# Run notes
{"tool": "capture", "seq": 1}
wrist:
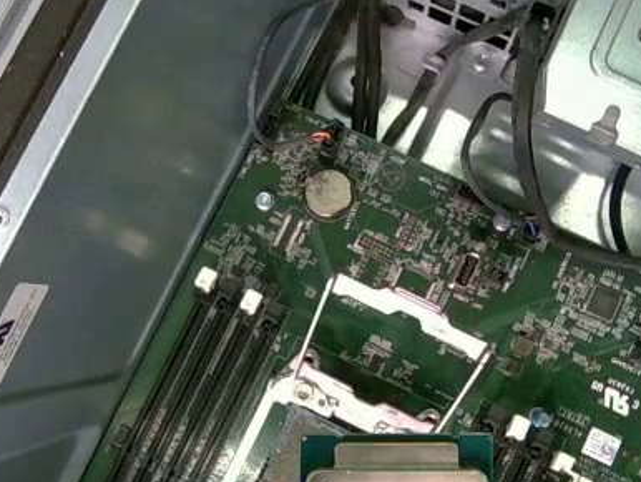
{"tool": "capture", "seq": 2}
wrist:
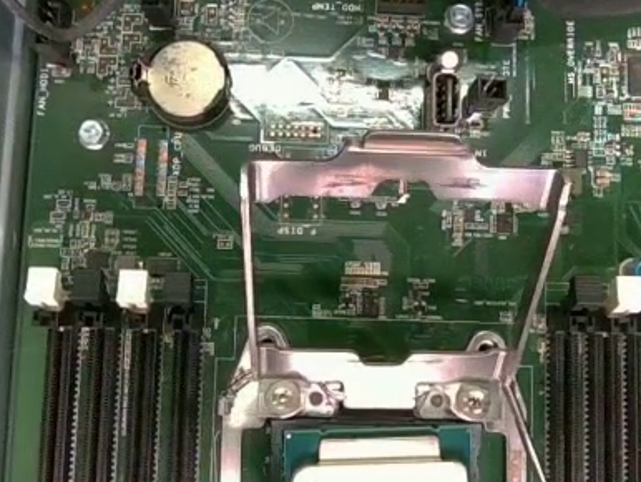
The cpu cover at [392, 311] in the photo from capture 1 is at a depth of 10.8 inches.
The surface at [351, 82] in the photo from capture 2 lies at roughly 6.8 inches from the camera.
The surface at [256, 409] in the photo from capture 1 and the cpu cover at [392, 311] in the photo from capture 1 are 2.7 inches apart.
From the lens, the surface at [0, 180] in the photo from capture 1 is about 5.4 inches away.
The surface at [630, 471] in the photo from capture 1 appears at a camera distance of 10.2 inches.
